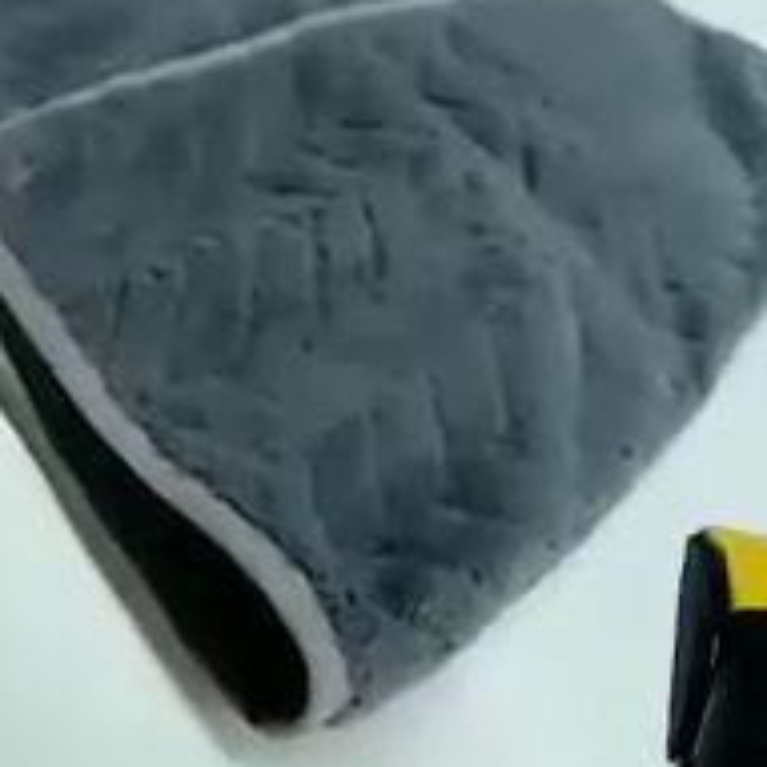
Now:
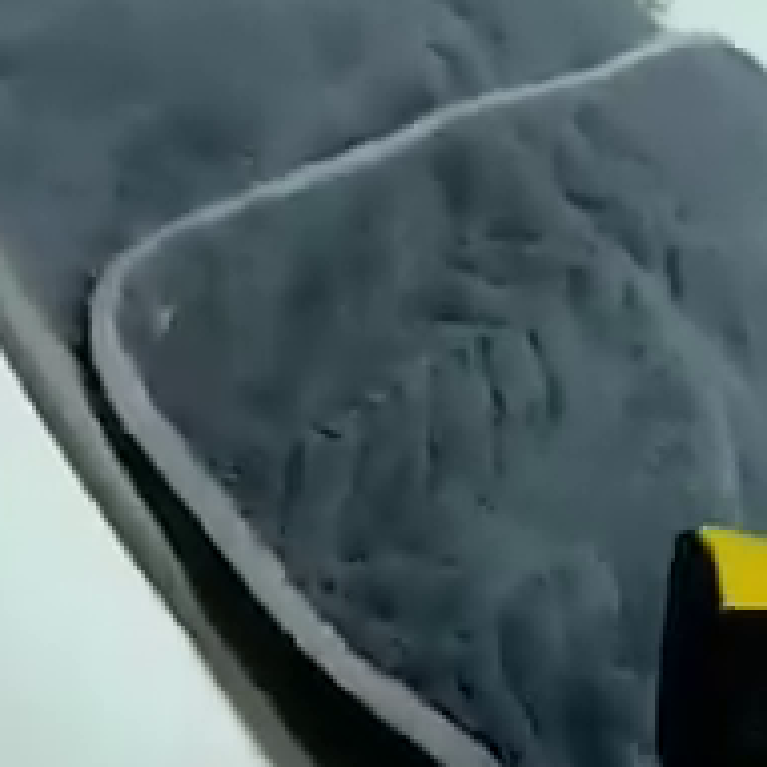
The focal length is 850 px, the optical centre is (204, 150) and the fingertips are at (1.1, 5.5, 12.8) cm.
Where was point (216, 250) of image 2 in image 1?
[77, 126]
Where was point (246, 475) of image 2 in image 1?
[81, 307]
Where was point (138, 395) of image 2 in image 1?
out of view
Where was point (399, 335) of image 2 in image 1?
[237, 200]
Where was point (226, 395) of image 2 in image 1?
[71, 243]
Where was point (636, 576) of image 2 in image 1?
[464, 431]
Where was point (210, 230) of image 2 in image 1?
[74, 111]
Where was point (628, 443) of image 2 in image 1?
[459, 305]
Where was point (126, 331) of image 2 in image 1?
out of view
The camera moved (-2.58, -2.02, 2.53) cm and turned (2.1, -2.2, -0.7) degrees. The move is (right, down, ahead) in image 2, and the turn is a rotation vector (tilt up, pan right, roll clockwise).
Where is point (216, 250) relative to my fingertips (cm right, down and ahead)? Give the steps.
In image 1: (77, 126)
Lens distortion: small
Without the rotation = (77, 126) rotated by (-2.1, 2.2, 0.7) degrees = (110, 156)
Parallax in x = 110 - 216 = -106 px
Pixels from centre = 110 - 204 = -94 px
Depth = (focal length * move right - pixels from centre * move ahead) / parallax = (850 * (-2.58) - (-94) * 2.53) / (-106) = (-2193 - (-237.82)) / (-106) = -1955.18 / (-106) = 18.4 cm
Right of the camera = (x - centre x) * depth / focal length = (216 - 204) * 18.4 / 850 = 0.3 cm
Down from the camera = (y - centre y) * depth / focal length = (250 - 150) * 18.4 / 850 = 2.2 cm
Offset = (right, down, depth) - fingertips = (0.3, 2.2, 18.4) - (1.1, 5.5, 12.8) = (-0.8, -3.3, 5.6) cm
Between the fingers? no
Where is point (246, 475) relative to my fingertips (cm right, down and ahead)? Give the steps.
In image 1: (81, 307)
Lens distortion: too large to triangulate
Estimated depth ~ 14.1 cm
Right of the camera ~ 0.7 cm
Down from the camera ~ 5.7 cm
Offset = (right, down, depth) - fingertips = (0.7, 5.7, 14.1) - (1.1, 5.5, 12.8) = (-0.4, 0.2, 1.3) cm
Between the fingers? maybe
